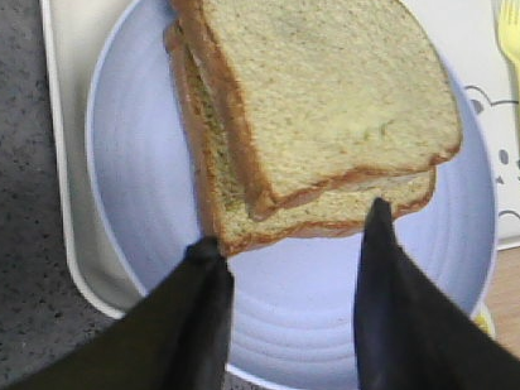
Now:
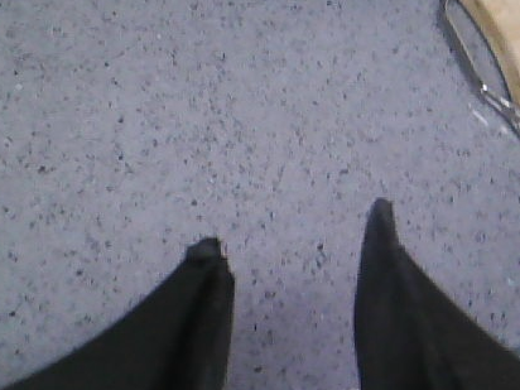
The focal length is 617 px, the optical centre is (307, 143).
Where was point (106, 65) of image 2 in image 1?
out of view
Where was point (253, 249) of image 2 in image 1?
out of view
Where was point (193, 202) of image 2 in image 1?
out of view
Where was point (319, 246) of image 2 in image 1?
out of view
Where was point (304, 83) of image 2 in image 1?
out of view
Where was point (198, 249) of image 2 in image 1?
on the gripper
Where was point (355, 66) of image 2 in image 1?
out of view
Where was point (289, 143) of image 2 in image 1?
out of view
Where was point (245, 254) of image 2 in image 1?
out of view
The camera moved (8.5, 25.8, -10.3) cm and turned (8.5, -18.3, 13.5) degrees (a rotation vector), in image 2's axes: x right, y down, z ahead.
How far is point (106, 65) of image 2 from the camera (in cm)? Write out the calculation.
Match in image 1: out of view, so can't triangulate
Depth by eye ~ 30.7 cm
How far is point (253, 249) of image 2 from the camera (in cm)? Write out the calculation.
Match in image 1: out of view, so can't triangulate
Depth by eye ~ 27.4 cm
